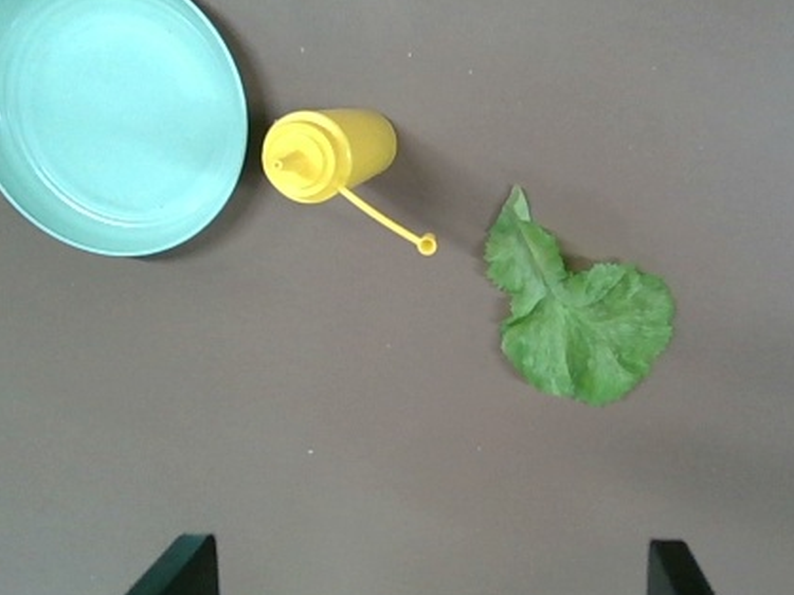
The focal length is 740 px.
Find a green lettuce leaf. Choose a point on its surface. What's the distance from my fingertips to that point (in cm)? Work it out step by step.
Where the fingertips would meet: pixel (439, 556), depth: about 16.4 cm
Green lettuce leaf: pixel (582, 315), depth: about 52.7 cm
Forward = object depth - fingertip depth = 52.7 - 16.4 = 36.3 cm
Right of the fingertips: about 7.9 cm
Down from the fingertips: about -4.1 cm
Straight-line distance = sqrt(forward^2 + right^2 + down^2) = sqrt(36.3^2 + 7.9^2 + (-4.1)^2) = 37.4 cm
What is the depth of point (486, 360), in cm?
55.3
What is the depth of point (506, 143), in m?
0.510
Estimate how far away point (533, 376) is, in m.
0.533
